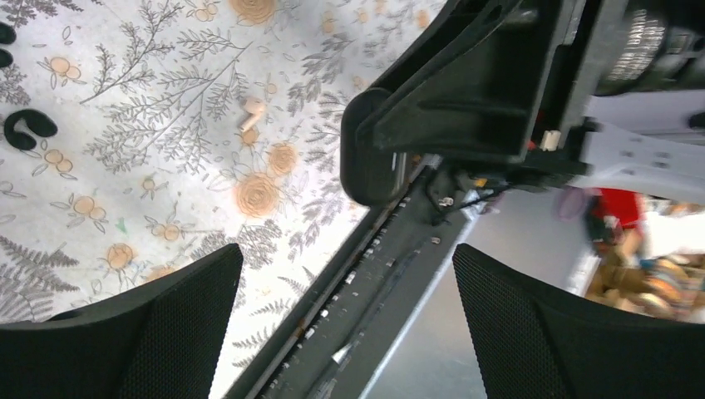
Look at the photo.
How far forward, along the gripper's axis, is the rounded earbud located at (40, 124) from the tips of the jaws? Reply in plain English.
10.2 cm from the fingertips.
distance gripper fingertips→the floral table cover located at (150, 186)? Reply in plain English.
It measures 20.2 cm.
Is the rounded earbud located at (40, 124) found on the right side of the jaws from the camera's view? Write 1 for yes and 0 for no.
0
